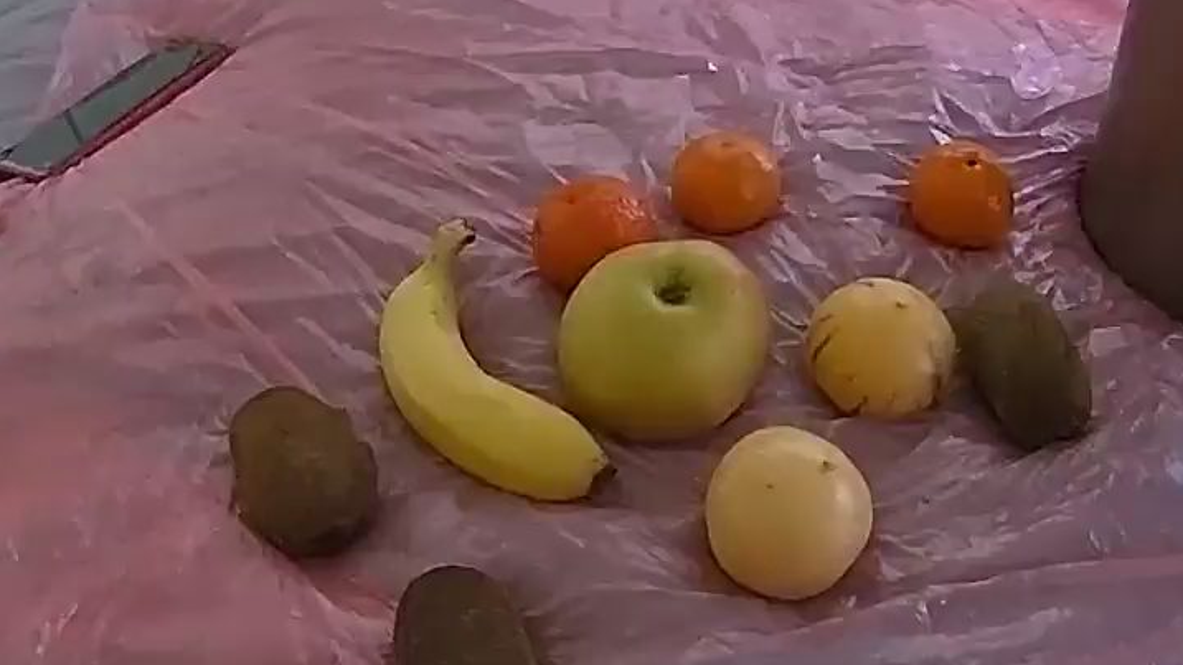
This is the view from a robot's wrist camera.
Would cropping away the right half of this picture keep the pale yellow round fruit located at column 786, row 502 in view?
No.

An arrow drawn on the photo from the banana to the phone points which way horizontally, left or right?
Left.

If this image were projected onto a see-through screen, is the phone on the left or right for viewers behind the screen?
Right.

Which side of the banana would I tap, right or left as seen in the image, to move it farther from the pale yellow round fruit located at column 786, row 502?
Right.

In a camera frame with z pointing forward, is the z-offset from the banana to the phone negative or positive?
Positive.

